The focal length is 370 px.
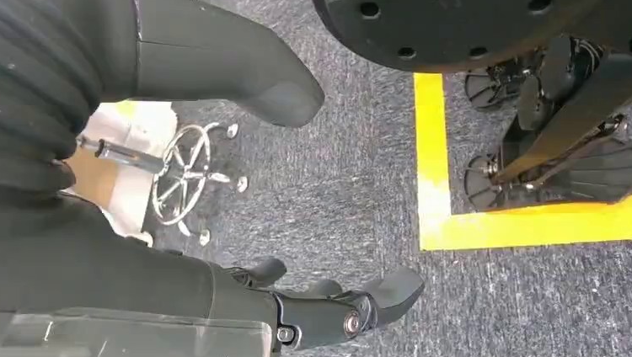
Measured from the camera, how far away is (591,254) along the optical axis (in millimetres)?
492

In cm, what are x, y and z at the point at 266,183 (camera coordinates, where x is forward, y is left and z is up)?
(96.0, 12.8, -1.5)

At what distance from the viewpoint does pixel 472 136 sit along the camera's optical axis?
0.65 metres

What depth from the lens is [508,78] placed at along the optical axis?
0.61m

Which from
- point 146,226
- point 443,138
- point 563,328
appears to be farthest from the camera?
point 146,226

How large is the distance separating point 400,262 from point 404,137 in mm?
249

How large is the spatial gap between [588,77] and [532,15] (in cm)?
17.4

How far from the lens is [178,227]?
116.4 centimetres

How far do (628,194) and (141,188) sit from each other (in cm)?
134.3

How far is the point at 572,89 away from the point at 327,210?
0.57m

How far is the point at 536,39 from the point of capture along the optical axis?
15.5 cm

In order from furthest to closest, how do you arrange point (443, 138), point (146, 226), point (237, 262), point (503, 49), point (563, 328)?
point (146, 226)
point (237, 262)
point (443, 138)
point (563, 328)
point (503, 49)

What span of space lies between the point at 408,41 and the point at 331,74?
0.78 m

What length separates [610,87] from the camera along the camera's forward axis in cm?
26.9

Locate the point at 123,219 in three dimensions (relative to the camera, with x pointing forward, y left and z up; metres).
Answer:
(1.271, 0.667, -0.142)

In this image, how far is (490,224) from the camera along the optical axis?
1.925ft

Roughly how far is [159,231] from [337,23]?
3.958 feet

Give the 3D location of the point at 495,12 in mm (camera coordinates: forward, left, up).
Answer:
(142, -70, 65)

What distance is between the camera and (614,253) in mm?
477

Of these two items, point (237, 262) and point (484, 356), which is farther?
point (237, 262)

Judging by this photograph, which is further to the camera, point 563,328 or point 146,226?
point 146,226

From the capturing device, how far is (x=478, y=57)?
0.556 feet

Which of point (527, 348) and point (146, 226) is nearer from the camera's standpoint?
point (527, 348)
